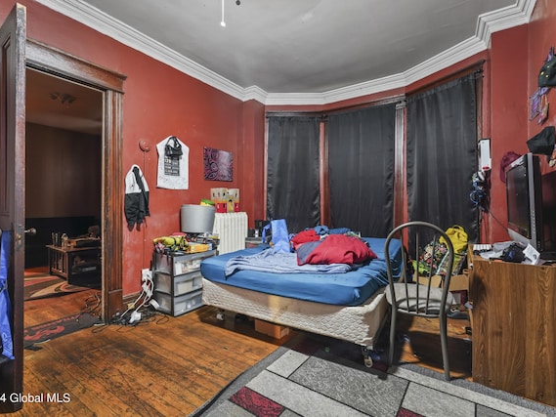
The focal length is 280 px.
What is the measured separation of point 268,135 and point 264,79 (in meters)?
0.86

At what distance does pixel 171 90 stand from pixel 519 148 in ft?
12.2

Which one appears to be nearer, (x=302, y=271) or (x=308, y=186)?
(x=302, y=271)

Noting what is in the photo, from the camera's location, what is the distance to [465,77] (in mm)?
3161

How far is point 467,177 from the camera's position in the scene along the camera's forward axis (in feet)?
10.3

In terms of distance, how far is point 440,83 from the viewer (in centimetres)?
344

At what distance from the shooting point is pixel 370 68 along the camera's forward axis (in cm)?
370

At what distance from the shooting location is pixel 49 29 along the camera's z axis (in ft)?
7.67

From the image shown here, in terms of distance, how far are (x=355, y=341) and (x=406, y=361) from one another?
18.8 inches

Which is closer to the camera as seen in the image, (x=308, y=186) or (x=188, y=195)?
(x=188, y=195)

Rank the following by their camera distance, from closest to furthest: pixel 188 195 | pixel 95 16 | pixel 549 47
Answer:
pixel 549 47, pixel 95 16, pixel 188 195

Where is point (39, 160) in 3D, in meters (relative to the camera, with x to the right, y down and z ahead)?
(-4.53, -0.91, 5.39)

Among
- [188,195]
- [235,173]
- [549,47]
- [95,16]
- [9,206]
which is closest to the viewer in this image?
[9,206]

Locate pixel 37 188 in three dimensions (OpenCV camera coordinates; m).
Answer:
(-4.55, -0.37, 5.37)

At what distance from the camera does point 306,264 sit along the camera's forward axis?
93.3 inches

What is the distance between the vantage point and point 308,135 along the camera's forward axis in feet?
14.9

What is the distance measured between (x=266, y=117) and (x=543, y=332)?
417 centimetres

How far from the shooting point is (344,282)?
6.22 ft

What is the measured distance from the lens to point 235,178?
14.3 ft

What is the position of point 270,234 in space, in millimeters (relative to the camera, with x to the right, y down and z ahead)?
(-108, 370, 3913)

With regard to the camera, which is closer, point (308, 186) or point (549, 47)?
point (549, 47)

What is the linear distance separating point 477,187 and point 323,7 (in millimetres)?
2344

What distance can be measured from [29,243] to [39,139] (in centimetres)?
199
